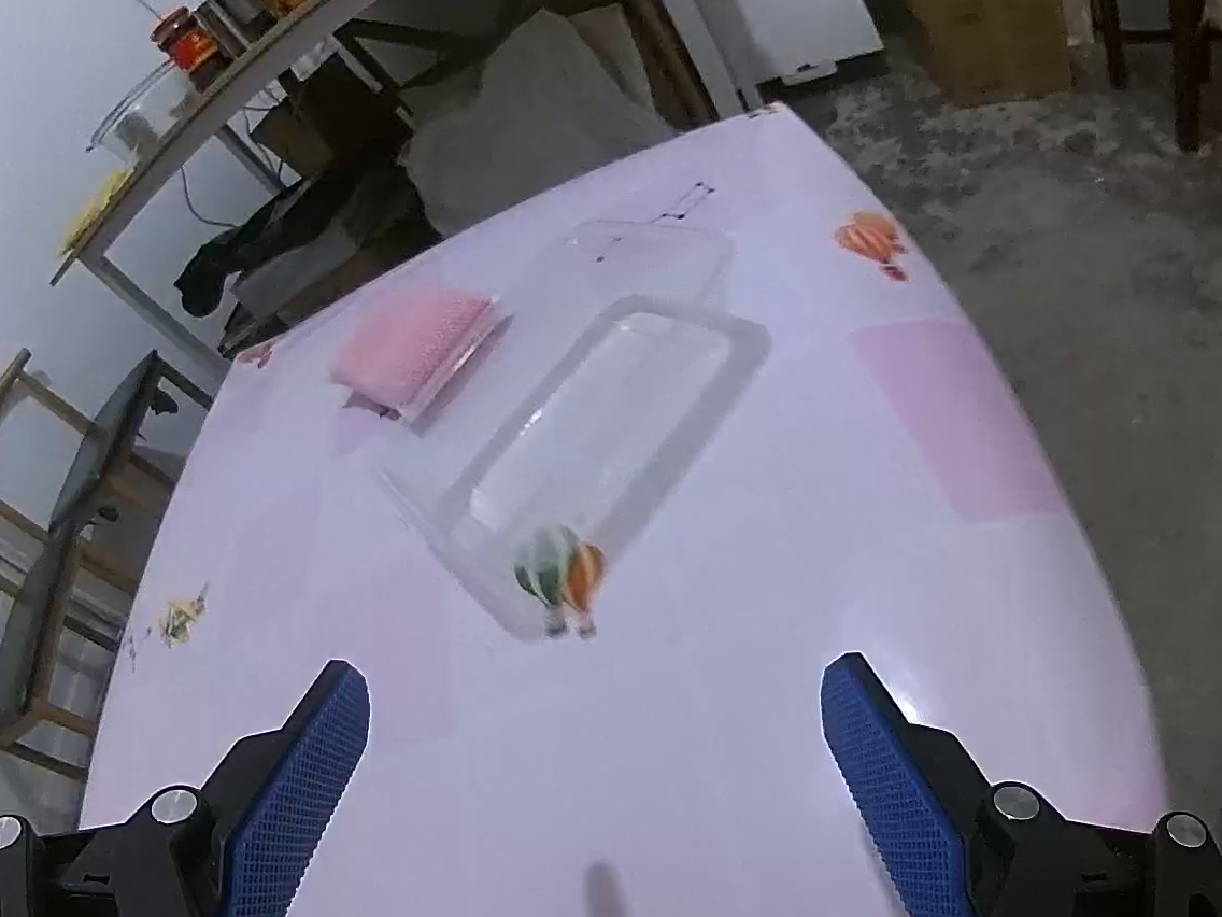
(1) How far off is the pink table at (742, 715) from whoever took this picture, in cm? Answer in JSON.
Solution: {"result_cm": 18.8}
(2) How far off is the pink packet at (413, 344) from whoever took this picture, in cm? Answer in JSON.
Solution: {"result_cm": 35.5}
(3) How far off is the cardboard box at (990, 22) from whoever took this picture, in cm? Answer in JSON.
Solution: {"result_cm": 80.7}
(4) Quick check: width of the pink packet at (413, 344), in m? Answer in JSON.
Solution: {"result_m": 0.088}
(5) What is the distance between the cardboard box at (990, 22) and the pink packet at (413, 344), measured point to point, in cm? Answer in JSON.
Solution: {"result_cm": 122.0}
